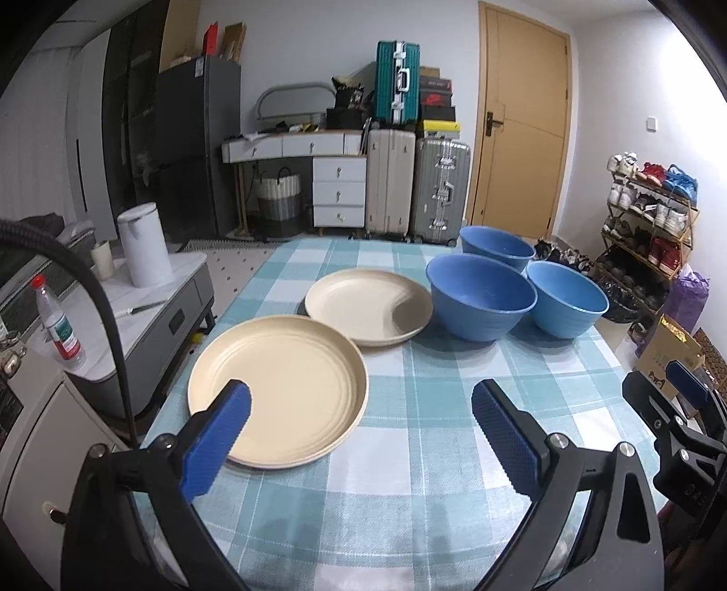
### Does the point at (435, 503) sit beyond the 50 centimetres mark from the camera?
No

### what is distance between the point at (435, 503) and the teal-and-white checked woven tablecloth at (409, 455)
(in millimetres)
approx 57 millimetres

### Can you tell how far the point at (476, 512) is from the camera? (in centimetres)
Depth: 18.2 centimetres.

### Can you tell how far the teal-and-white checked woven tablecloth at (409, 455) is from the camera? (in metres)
0.240 metres from the camera.

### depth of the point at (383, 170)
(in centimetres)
Looks like 159.0 centimetres.

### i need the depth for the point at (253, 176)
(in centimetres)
Its depth is about 187.6 centimetres.

